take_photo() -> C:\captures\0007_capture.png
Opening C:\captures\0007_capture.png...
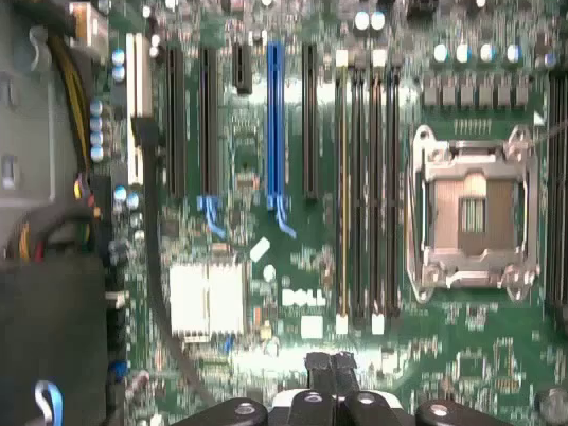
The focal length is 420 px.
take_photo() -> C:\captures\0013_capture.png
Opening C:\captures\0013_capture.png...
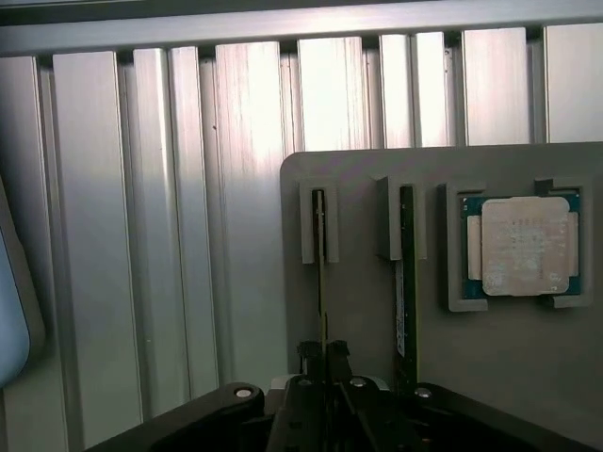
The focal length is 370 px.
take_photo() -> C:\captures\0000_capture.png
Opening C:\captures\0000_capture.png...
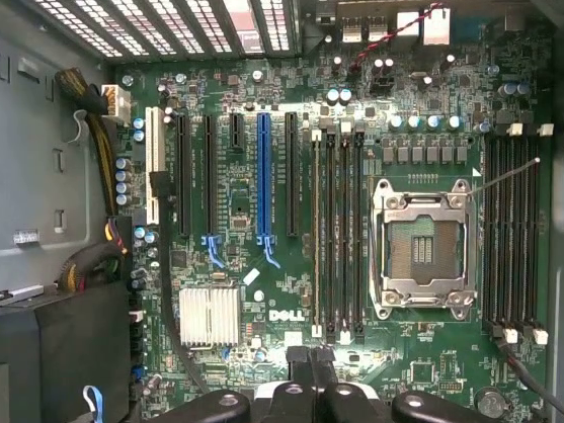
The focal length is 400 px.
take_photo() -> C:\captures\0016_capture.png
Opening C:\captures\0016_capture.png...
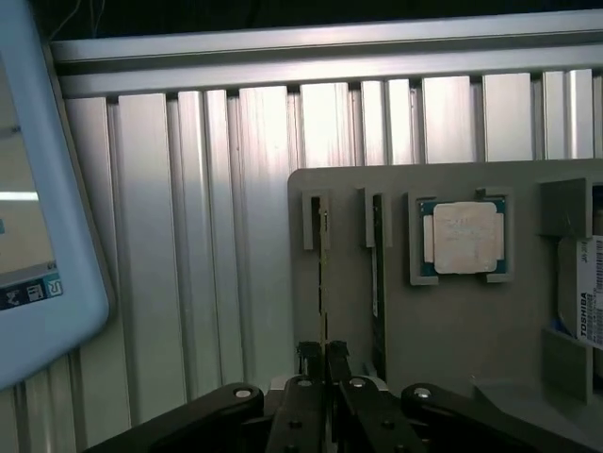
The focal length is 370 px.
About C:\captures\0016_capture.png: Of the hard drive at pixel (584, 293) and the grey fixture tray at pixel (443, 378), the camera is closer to the hard drive.
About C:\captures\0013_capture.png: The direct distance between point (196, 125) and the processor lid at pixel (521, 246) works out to 160 millimeters.
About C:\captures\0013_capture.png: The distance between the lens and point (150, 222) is 182 millimeters.
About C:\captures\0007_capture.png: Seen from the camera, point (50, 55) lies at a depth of 239 millimeters.
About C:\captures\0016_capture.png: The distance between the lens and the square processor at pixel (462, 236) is 223 millimeters.
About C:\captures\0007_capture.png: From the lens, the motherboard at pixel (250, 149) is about 256 millimeters away.
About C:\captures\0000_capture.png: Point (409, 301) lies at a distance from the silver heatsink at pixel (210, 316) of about 148 millimeters.
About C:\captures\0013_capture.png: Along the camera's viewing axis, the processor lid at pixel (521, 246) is 161 millimeters out.
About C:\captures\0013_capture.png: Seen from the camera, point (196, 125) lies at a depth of 181 millimeters.
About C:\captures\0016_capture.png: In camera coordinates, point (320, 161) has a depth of 242 millimeters.
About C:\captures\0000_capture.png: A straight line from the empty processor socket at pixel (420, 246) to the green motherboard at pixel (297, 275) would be 93 millimeters long.
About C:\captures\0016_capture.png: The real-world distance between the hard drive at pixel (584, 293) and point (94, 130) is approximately 316 millimeters.
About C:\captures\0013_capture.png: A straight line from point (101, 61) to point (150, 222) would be 82 millimeters long.
